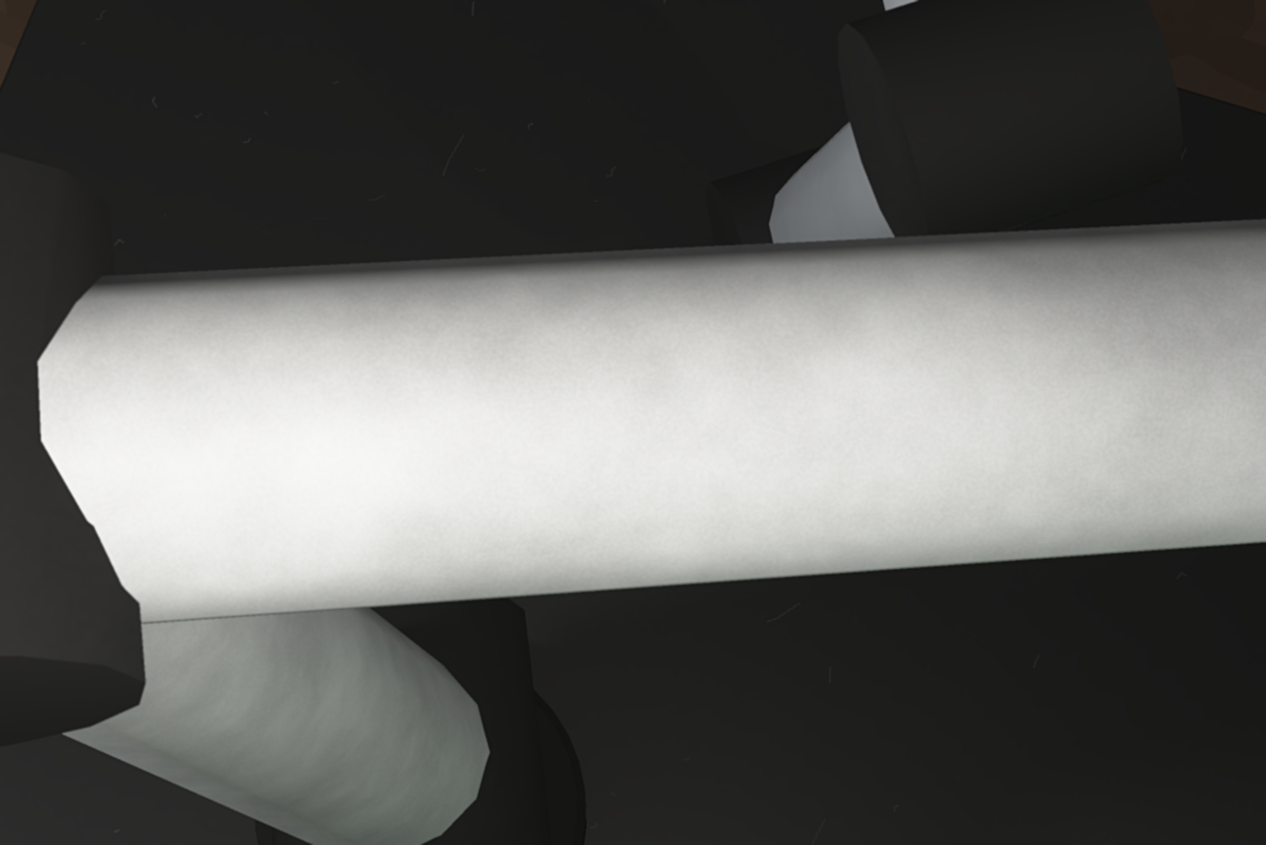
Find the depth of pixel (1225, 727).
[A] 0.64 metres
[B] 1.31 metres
B
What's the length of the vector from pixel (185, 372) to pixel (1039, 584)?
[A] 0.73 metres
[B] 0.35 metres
A
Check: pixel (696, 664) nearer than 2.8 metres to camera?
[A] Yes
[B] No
A
